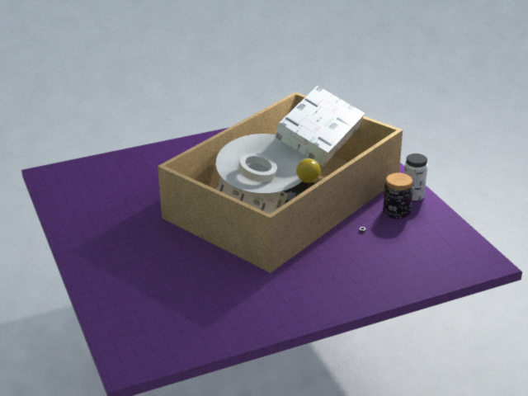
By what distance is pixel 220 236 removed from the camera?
238.6 cm

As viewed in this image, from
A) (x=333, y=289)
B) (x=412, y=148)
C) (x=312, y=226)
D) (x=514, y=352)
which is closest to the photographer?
(x=333, y=289)

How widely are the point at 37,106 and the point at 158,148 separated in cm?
204.8

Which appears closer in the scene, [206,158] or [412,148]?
[206,158]

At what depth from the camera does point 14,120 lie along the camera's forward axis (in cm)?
457.1

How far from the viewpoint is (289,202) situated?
7.475 feet

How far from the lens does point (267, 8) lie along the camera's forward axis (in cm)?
589.8

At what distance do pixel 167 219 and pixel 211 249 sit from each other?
193 mm

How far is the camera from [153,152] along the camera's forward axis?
2.852 metres

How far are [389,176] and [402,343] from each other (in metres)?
0.851

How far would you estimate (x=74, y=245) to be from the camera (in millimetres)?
2422

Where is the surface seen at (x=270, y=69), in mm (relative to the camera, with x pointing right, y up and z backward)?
(35, 727, -5077)

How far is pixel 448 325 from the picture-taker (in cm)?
319.8

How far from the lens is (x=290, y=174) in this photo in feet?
8.225

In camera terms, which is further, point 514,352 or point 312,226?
point 514,352

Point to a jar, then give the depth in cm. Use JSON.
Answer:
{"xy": [417, 174], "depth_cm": 253.9}

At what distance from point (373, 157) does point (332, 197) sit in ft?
0.643

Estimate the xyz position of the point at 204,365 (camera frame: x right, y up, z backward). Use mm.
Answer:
(-135, -377, -2023)
